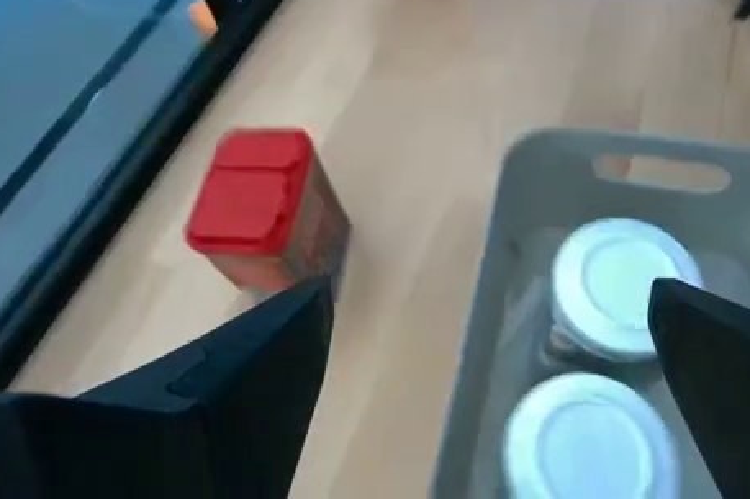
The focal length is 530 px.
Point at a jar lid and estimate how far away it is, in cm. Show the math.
Location: (587, 447)
Endpoints: (506, 436), (668, 436)
Size in the image = 668 - 506 = 162 px
Real size ≈ 4.3 cm
Depth = focal length · real size / size in the image = 530 · 4.3 / 162 = 14.1 cm
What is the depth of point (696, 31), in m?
0.361
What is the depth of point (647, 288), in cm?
16.2
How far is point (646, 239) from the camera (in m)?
0.170
